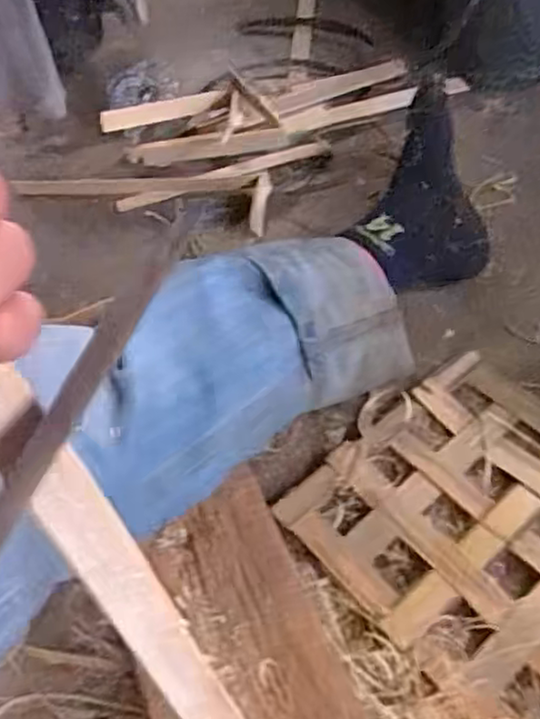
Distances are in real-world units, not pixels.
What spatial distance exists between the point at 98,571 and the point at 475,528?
12.28 inches

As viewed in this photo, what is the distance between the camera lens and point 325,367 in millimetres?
504

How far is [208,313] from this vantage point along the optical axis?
1.545ft

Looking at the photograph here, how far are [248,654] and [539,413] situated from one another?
0.29m

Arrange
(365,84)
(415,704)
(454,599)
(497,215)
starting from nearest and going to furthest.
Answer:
(415,704) < (454,599) < (497,215) < (365,84)

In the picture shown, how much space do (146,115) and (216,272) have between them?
1.237 feet

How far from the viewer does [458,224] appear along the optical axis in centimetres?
62.2

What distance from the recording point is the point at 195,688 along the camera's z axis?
34.0 centimetres

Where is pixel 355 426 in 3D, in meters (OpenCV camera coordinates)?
(0.067, 0.053, 0.567)

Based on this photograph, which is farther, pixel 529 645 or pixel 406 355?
pixel 406 355

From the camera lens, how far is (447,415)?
568 millimetres

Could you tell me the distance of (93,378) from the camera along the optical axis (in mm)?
236

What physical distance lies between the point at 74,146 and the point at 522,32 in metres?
0.54

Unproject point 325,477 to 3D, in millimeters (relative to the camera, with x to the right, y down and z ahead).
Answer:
(41, 87, 537)

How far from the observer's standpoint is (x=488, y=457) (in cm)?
54.7

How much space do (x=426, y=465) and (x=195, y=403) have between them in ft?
0.65

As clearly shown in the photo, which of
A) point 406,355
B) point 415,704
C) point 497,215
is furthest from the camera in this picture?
point 497,215

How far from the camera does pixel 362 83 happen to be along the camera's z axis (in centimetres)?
82.8

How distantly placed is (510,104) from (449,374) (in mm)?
416

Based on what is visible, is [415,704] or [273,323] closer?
[415,704]

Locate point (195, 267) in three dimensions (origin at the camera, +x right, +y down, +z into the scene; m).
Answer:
(-0.053, -0.065, 0.487)

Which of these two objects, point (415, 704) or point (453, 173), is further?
point (453, 173)

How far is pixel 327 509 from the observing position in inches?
20.58
